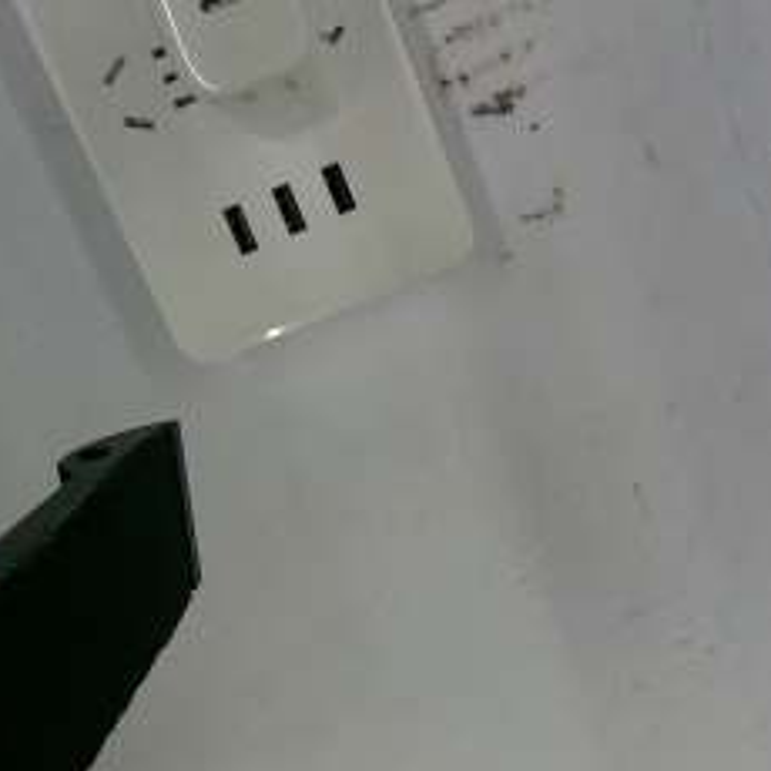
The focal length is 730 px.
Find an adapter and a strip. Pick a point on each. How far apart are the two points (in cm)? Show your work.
Adapter: at (236, 41), depth ≈ 18.1 cm
Strip: at (269, 219), depth ≈ 18.9 cm
Gap across the image ≈ 4.3 cm
Depth gap = 18.9 − 18.1 = 0.8 cm
Total distance = √(gap across the image² + depth gap²) = √(4.3² + 0.8²) = 4.4 cm
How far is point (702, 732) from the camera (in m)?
0.251
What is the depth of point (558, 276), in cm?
22.0
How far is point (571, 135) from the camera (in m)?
0.212
